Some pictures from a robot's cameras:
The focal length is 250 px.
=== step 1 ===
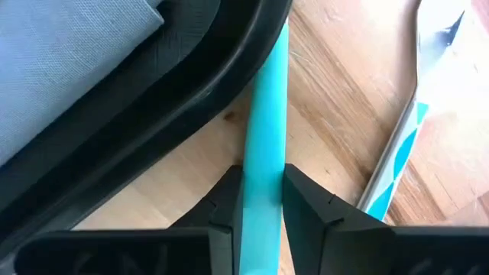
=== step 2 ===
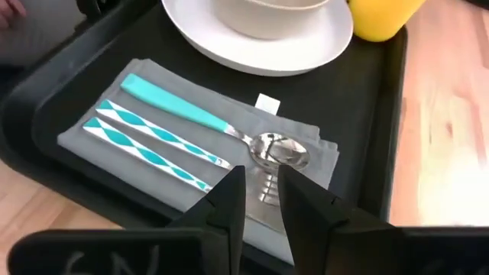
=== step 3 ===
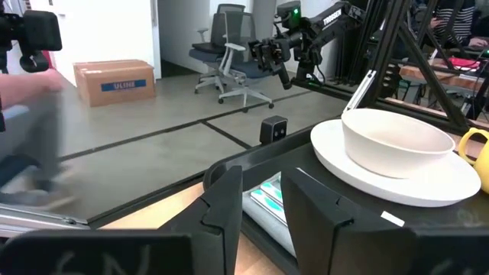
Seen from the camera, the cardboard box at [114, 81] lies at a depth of 2.50 meters.
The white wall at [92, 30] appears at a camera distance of 2.70 meters.
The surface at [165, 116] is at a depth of 2.33 meters.
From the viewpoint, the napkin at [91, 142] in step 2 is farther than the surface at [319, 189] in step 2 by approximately 0.13 meters.
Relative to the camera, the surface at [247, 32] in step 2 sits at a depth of 0.30 meters.
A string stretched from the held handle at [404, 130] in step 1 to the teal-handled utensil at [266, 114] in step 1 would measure 0.06 meters.
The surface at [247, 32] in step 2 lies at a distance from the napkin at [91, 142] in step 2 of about 0.21 meters.
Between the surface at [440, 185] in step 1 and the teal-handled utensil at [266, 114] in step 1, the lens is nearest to the teal-handled utensil at [266, 114] in step 1.
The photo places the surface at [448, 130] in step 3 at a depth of 0.60 meters.
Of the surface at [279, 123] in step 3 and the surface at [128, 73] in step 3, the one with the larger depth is the surface at [128, 73] in step 3.
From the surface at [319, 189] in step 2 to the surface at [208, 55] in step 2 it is 0.23 meters.
